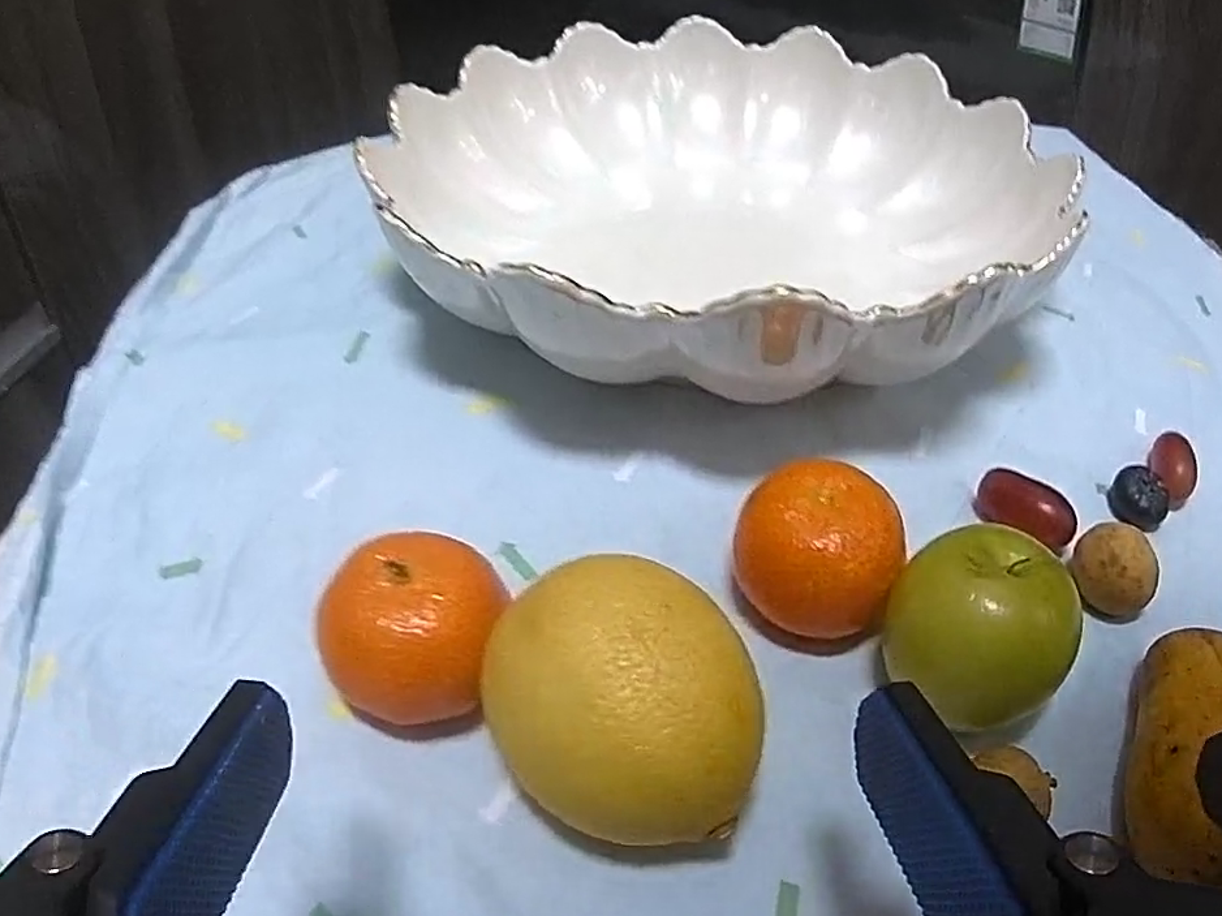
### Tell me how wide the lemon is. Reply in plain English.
Around 53 millimeters across.

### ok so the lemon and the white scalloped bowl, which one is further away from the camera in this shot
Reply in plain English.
Farther: the white scalloped bowl

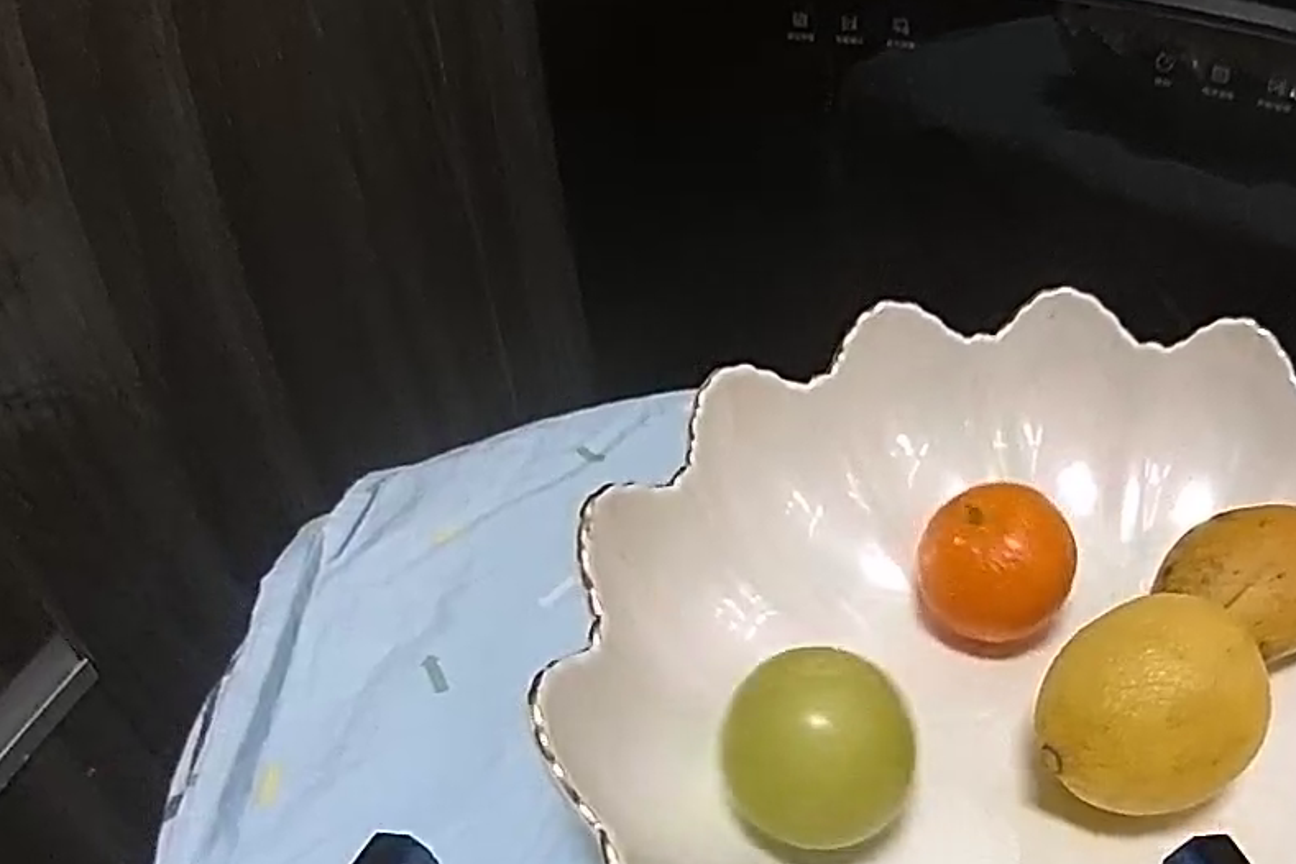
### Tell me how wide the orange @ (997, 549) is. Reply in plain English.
Around 46 millimeters across.

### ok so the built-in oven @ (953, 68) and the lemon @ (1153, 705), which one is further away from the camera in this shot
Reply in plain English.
Farther: the built-in oven

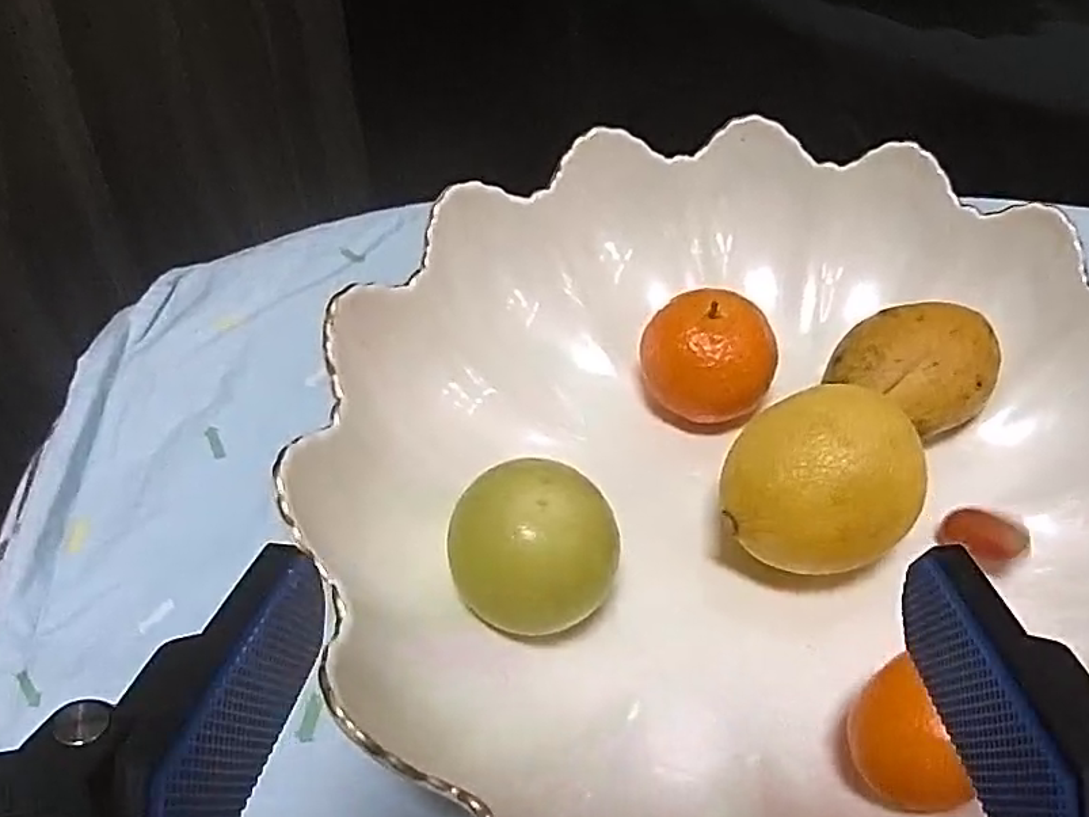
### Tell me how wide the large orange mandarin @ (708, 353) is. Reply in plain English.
Around 45 millimeters across.

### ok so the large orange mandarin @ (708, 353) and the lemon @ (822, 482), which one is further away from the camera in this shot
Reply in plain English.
Farther: the large orange mandarin

